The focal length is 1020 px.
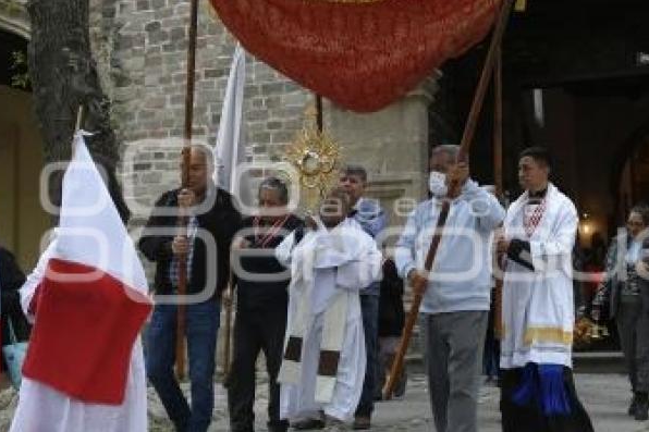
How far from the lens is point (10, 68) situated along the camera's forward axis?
17.0 m

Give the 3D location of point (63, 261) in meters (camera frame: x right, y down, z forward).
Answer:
(-1.00, 0.18, 3.94)

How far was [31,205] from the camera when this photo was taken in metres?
17.4

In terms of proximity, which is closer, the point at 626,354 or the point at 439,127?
the point at 626,354

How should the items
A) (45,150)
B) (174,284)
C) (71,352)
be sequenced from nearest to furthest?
1. (71,352)
2. (174,284)
3. (45,150)

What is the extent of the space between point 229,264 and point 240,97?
1981mm

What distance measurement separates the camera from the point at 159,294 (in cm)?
585

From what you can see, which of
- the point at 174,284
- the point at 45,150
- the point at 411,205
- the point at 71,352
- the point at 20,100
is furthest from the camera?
the point at 20,100

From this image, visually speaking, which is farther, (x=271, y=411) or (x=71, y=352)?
(x=271, y=411)

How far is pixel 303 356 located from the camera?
611cm

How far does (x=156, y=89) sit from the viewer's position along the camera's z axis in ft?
40.0

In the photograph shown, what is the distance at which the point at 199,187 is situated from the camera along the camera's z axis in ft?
19.3

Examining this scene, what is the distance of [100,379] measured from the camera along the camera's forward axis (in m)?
3.82

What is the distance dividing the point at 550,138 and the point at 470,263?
472 inches

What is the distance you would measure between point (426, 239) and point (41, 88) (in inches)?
130

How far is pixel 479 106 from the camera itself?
17.9ft

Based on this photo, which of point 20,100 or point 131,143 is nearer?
point 131,143

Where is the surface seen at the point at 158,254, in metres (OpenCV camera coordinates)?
(-0.95, 0.22, 5.88)

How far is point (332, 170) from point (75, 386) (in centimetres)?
655

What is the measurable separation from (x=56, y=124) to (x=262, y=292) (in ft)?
7.01

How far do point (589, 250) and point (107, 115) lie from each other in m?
10.9

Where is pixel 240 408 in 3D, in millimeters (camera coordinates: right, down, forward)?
(-518, 1183, 6267)

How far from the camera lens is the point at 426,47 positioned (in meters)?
6.03
